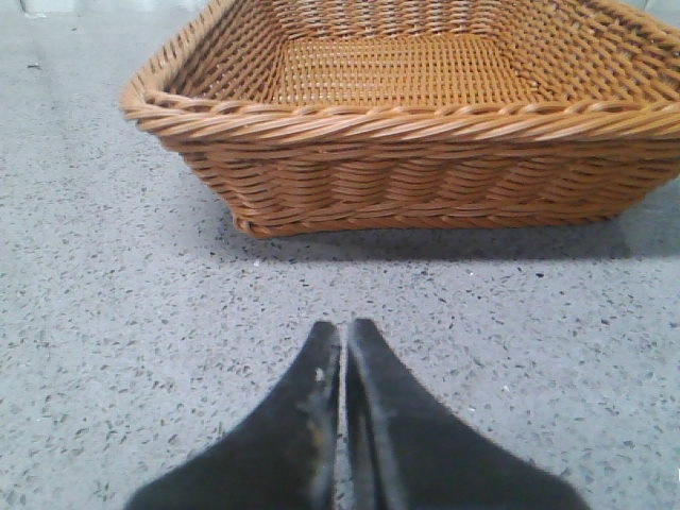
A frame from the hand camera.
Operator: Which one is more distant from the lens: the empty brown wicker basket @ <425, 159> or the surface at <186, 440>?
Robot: The empty brown wicker basket @ <425, 159>.
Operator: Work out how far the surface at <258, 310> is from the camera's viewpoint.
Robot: 194 millimeters.
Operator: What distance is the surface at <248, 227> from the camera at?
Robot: 225 millimeters.
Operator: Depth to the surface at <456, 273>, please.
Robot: 210 millimeters.
